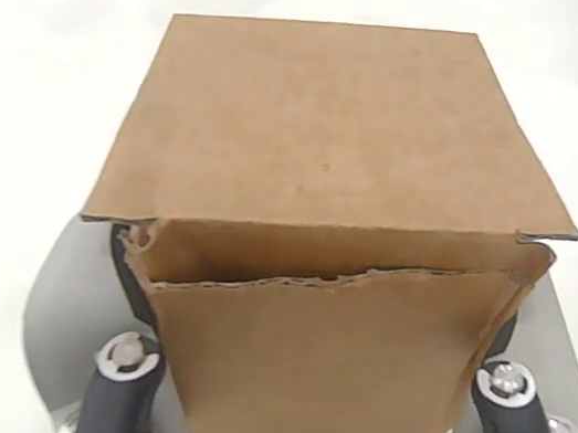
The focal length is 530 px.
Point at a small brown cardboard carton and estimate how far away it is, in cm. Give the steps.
Position in the image: (338, 204)
Endpoints: (132, 225), (547, 247)
Apparent size = √((547 − 132)² + (247 − 225)²) = 416 px
True size ≈ 7.0 cm
Distance from the camera = focal length × true size / apparent size = 530 × 7.0 / 416 = 8.9 cm
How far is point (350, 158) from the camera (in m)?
0.099
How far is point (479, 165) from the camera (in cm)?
9.9
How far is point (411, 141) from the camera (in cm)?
10.4
